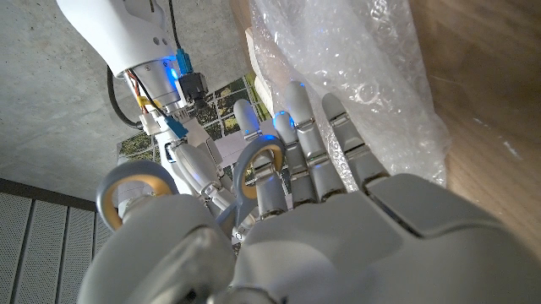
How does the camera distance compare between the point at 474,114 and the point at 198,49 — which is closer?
the point at 474,114

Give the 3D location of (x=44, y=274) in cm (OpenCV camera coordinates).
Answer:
(-131.0, 63.7, 111.5)

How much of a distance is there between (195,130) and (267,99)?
1.356 ft

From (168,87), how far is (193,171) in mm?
100

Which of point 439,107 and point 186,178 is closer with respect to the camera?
point 439,107

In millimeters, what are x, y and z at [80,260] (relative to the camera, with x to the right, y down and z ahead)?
(-1286, 662, 1307)

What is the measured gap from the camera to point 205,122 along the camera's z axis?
3.451 feet

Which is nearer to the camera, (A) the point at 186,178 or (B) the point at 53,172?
(A) the point at 186,178

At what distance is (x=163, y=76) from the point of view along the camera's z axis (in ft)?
0.739

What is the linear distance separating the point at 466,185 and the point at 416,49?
10.2cm

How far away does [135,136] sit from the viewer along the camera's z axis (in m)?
1.112

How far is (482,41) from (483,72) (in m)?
0.015

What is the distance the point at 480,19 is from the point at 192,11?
100.7cm

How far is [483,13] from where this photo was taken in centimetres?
9.9

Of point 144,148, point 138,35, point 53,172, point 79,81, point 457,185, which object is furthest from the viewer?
point 53,172

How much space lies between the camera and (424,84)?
141mm

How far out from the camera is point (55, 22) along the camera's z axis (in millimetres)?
694

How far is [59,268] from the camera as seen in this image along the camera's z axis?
119.3cm

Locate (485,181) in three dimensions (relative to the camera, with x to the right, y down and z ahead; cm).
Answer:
(15.1, 1.6, 13.0)

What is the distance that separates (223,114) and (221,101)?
9.1 cm

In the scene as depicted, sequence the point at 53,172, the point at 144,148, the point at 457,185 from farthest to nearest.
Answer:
the point at 53,172
the point at 144,148
the point at 457,185

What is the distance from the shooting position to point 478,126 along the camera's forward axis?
0.122m

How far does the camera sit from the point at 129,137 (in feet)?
3.922
